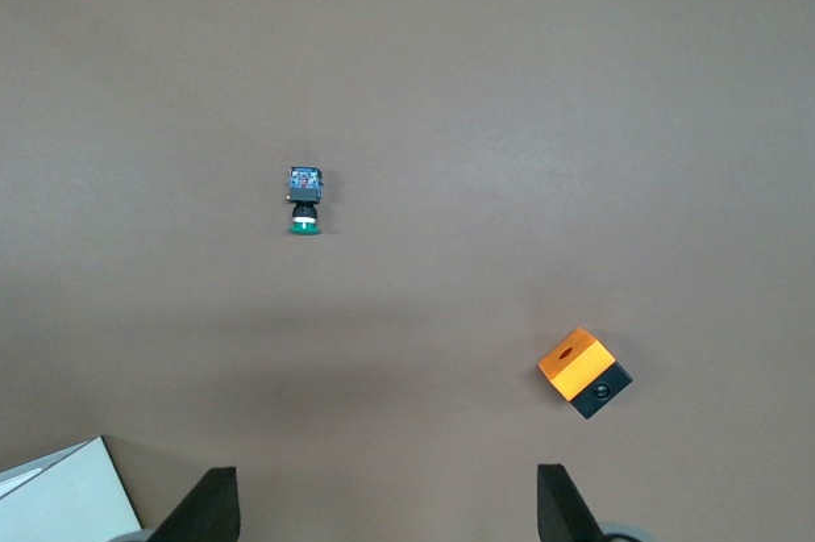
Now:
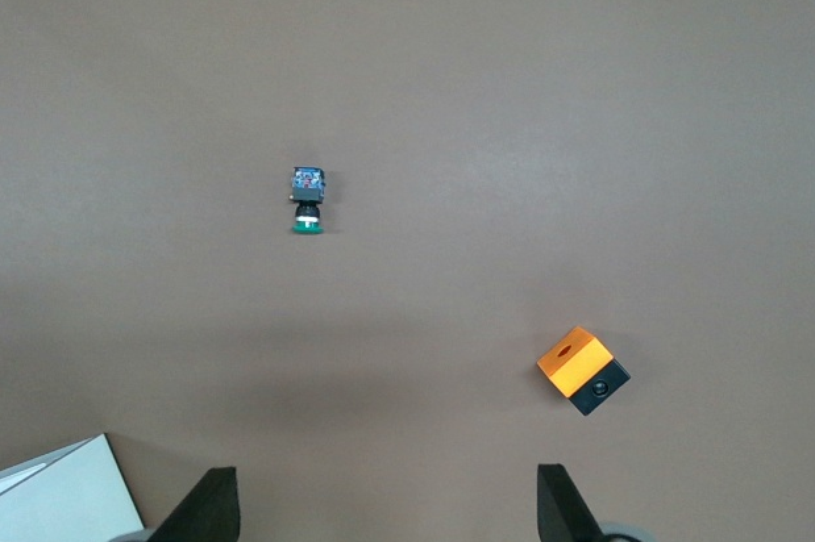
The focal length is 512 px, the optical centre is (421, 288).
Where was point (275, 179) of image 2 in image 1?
[272, 179]
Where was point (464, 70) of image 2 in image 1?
[463, 67]
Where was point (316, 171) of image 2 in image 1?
[313, 171]
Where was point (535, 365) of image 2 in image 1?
[536, 367]
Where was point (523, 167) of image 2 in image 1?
[524, 166]
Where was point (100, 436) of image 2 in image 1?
[97, 438]
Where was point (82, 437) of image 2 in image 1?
[78, 440]
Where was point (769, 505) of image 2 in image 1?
[771, 507]
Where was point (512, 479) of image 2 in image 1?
[513, 481]
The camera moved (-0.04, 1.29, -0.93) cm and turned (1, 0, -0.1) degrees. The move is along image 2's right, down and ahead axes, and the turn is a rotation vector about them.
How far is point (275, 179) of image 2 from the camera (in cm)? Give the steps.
In image 1: (272, 179)
Lens distortion: small
Corrected for the turn = (272, 179) rotated by (-1, 0, 0.1) degrees = (273, 188)
Shift in y = 188 - 179 = 9 px, too small to triangulate
Depth by eye ≈ 65.1 cm
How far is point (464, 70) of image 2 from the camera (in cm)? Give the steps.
In image 1: (463, 67)
Lens distortion: small
Corrected for the turn = (463, 67) rotated by (-1, 0, 0.1) degrees = (463, 78)
Shift in y = 78 - 70 = 8 px, too small to triangulate
Depth by eye ≈ 62.9 cm
